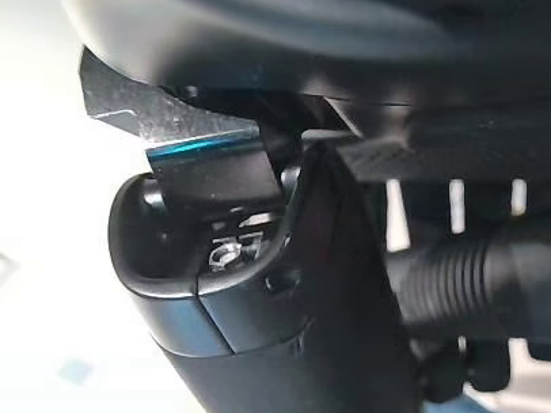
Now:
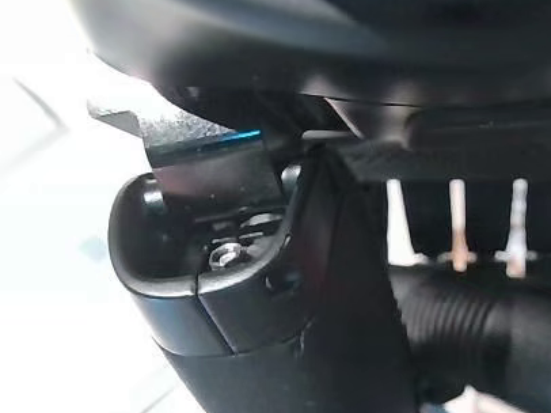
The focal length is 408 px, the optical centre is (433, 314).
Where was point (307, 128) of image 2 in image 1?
on the gripper
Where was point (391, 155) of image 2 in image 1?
on the gripper
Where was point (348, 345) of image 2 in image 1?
on the gripper
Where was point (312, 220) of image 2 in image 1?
on the gripper
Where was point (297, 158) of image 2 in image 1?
on the gripper
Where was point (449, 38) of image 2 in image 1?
on the gripper
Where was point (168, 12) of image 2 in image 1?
on the gripper
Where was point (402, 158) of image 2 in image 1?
on the gripper
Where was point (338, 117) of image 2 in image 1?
on the gripper
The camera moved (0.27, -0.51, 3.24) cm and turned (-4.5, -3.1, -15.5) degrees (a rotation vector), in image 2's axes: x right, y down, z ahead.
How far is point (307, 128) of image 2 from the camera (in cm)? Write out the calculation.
Match in image 1: it moves with the camera, so can't triangulate
Estimated depth ≈ 6.4 cm
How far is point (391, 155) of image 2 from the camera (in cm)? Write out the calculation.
Match in image 1: it moves with the camera, so can't triangulate
Estimated depth ≈ 7.5 cm
